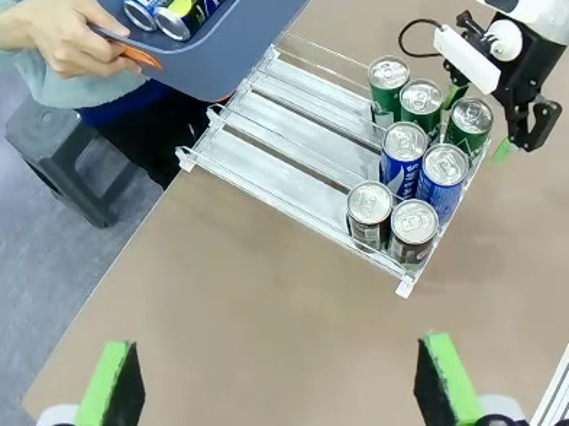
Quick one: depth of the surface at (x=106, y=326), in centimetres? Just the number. 69.3
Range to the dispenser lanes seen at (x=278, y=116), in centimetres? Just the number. 76.8
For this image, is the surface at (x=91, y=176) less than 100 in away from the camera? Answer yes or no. Yes.
